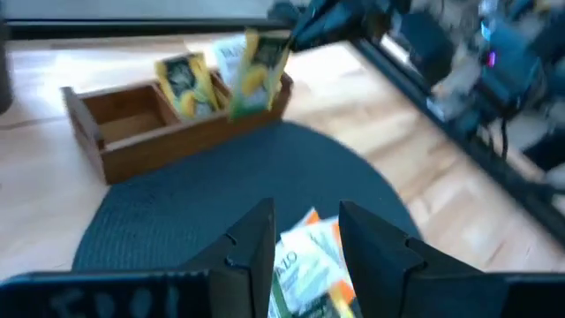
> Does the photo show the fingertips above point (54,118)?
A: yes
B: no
B
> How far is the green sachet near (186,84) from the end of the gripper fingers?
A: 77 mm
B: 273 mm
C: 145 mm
B
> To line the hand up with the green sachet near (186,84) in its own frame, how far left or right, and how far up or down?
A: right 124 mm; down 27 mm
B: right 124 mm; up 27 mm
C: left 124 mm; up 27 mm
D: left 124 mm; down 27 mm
C
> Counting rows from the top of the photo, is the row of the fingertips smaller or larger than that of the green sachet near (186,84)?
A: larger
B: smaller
A
